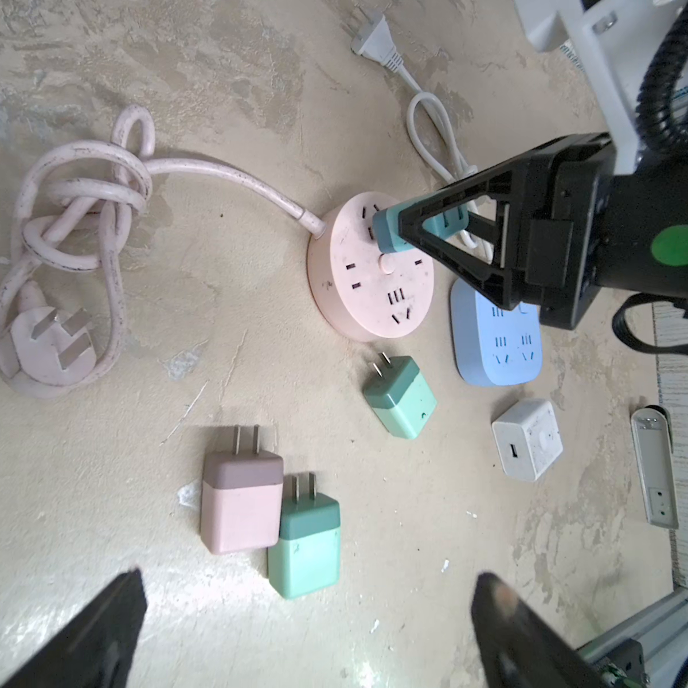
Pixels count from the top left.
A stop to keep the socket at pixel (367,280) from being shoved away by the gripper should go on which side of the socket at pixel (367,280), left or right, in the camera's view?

Right.

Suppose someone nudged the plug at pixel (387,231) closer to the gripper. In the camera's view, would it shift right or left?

Left.

